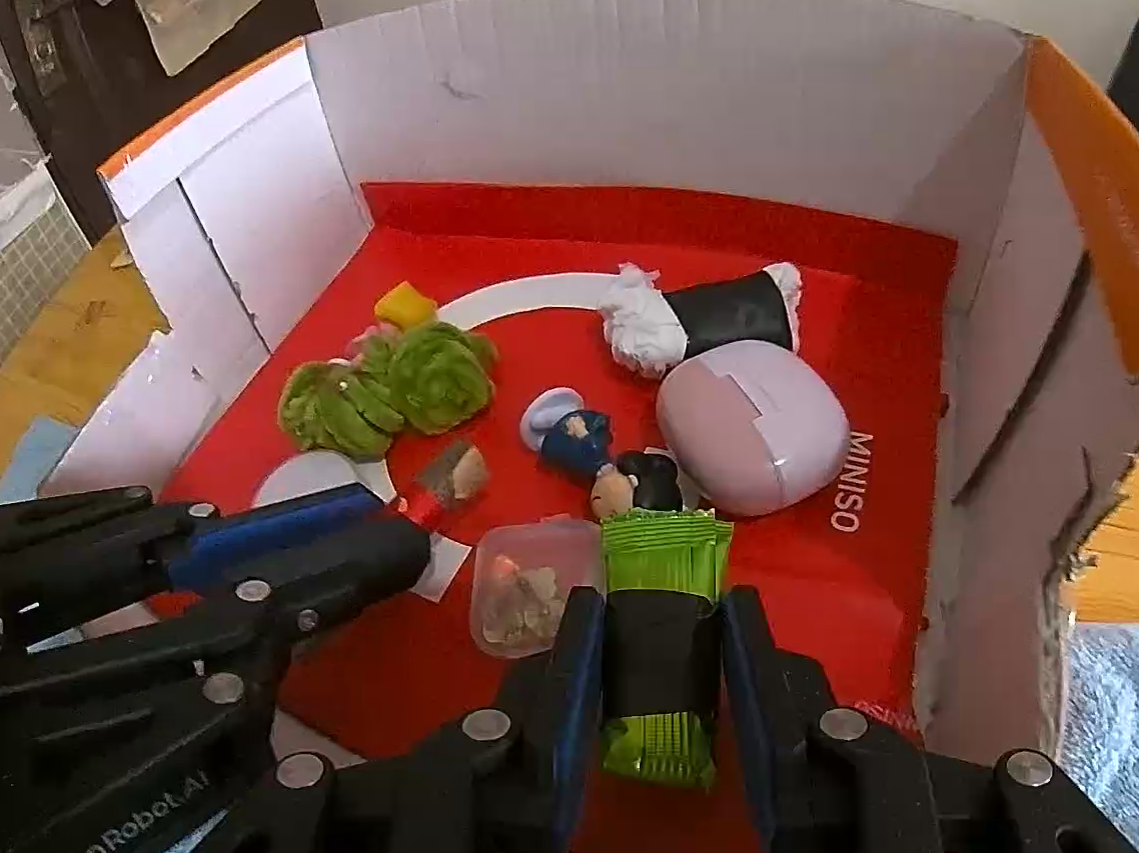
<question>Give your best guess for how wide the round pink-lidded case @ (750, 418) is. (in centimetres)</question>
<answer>4.3 centimetres</answer>
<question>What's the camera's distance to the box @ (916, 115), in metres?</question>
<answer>0.157 metres</answer>
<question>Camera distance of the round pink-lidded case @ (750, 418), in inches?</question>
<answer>5.9 inches</answer>
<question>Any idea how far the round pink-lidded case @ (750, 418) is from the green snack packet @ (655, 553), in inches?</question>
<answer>1.8 inches</answer>
